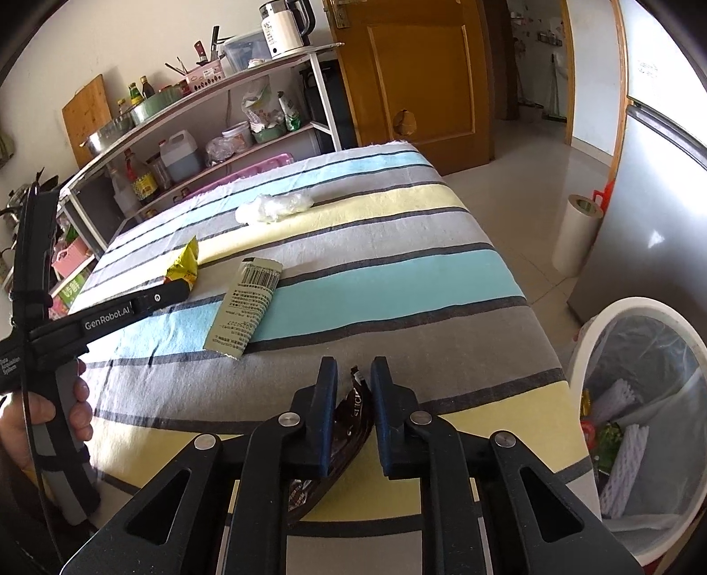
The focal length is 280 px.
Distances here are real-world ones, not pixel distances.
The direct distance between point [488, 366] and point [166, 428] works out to 19.1 cm.
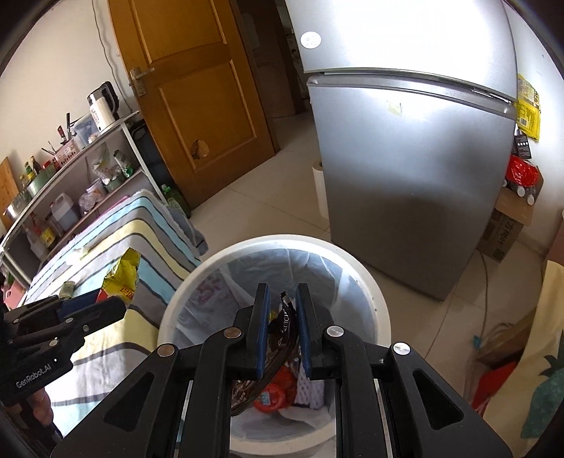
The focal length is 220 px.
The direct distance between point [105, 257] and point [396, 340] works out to 73.4 cm.
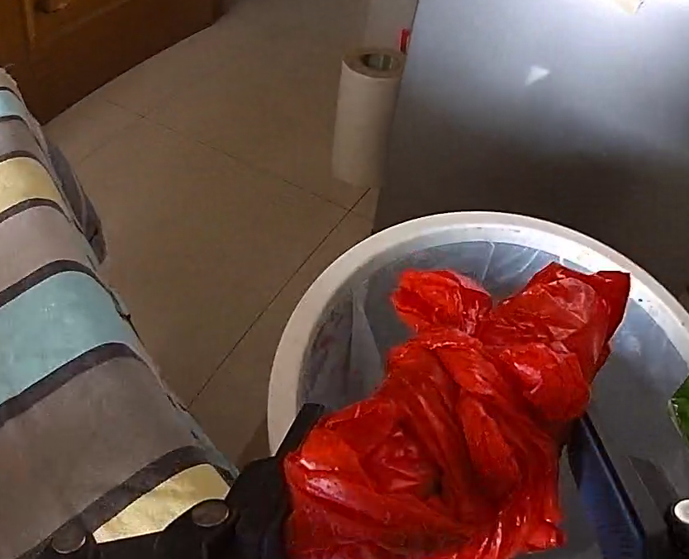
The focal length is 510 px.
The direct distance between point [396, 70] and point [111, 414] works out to 81.7 cm.
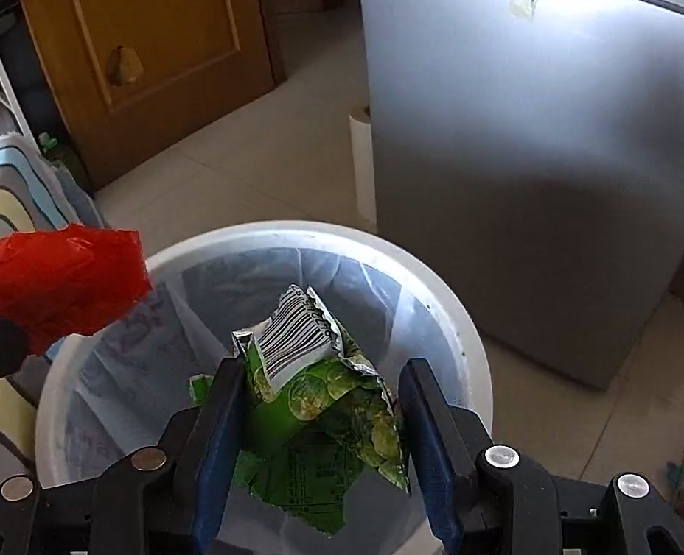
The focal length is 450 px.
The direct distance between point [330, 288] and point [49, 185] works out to 37.9 cm.
